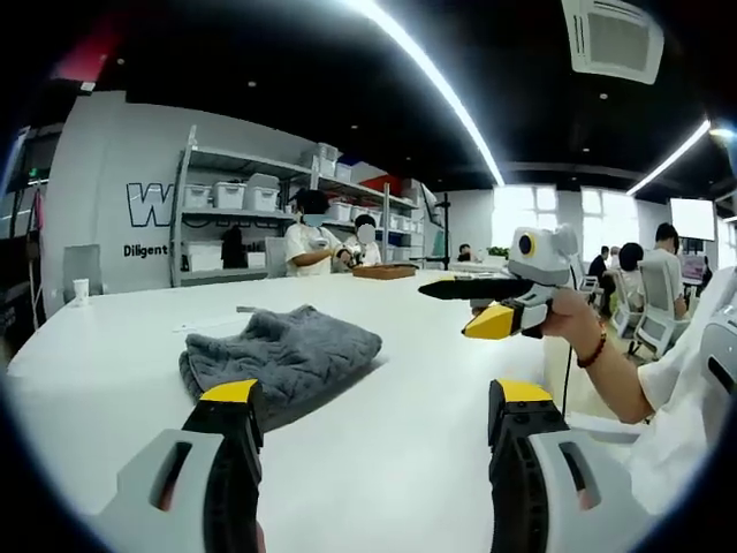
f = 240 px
So how far away from us is the surface at (215, 266) in this picture?
A. 1.4 metres B. 2.0 metres

B.

So how far away from us is the surface at (205, 207) in this picture?
A. 2.8 metres B. 1.7 metres

B.

So how far away from us is the surface at (222, 174) in this picture?
A. 2.2 metres B. 4.0 metres

A.

So how far away from us is the surface at (402, 222) in this picture?
A. 4.4 metres B. 2.1 metres C. 18.6 metres D. 9.0 metres

A.

So how far away from us is the surface at (379, 194) in this picture?
A. 8.0 metres B. 1.7 metres C. 3.7 metres

C.

So how far away from us is the surface at (222, 139) in this picture?
A. 2.1 metres B. 3.6 metres C. 1.3 metres D. 0.8 metres

A.

For the log: distance between the surface at (205, 207) and the surface at (215, 266)?
A. 0.6 metres B. 0.2 metres C. 1.1 metres D. 0.3 metres

A.

